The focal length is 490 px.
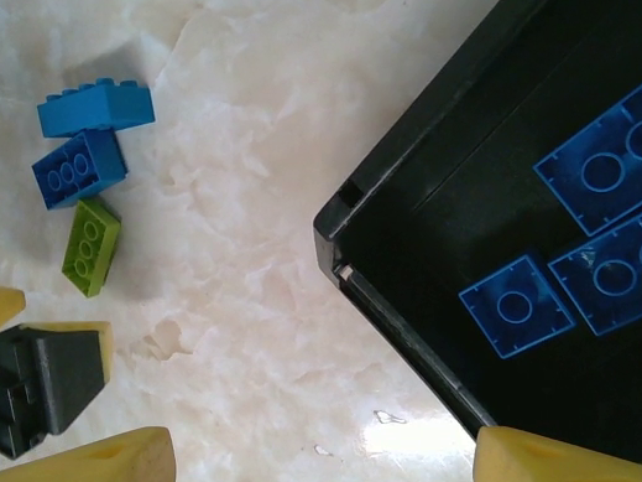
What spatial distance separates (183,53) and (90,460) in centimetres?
24.3

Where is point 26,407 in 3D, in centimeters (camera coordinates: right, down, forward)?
(-15.1, 8.5, 24.3)

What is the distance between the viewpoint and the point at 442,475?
24.3 cm

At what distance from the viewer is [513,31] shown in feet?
0.392

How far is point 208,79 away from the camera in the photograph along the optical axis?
0.266 m

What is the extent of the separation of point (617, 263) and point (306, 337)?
0.518 ft

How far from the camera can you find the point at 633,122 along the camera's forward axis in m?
0.156

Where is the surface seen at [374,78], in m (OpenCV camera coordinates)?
(0.024, -0.072, 0.221)

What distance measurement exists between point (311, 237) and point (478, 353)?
10.1cm

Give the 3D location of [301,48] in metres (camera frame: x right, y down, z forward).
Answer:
(-0.009, -0.091, 0.236)

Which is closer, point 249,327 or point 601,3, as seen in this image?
point 601,3

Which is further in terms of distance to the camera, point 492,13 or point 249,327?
point 249,327

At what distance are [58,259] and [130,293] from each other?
0.080 metres

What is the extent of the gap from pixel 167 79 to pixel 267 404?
19.9cm

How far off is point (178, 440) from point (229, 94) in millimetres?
242

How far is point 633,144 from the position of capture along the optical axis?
0.516 ft

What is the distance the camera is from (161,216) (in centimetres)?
30.5

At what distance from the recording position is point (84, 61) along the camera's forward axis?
1.022ft

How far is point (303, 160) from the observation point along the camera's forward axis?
247mm

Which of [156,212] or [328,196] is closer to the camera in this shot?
[328,196]

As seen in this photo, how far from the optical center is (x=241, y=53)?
25.3cm

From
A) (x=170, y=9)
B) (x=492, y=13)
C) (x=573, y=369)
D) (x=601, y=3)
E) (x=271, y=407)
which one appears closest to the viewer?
(x=492, y=13)

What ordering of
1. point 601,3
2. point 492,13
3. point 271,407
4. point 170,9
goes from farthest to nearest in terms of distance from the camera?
point 271,407 → point 170,9 → point 601,3 → point 492,13
